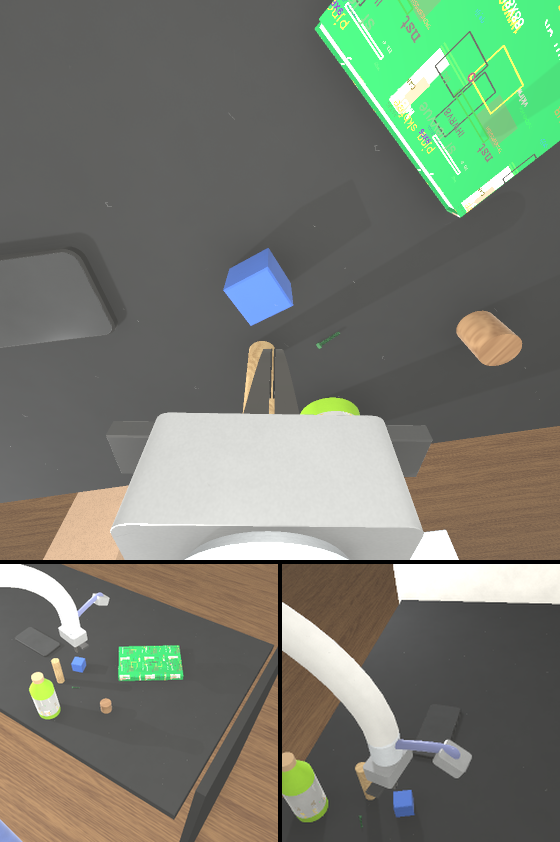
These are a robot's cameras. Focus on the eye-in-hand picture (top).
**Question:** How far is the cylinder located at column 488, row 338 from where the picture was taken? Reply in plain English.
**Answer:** Roughly 21.3 cm.

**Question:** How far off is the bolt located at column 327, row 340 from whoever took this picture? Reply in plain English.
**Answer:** It's about 24.2 cm away.

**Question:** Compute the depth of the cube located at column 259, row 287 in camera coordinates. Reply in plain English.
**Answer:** The depth is 18.2 cm.

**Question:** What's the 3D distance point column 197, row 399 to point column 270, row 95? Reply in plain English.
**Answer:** My estimate is 25.8 cm.

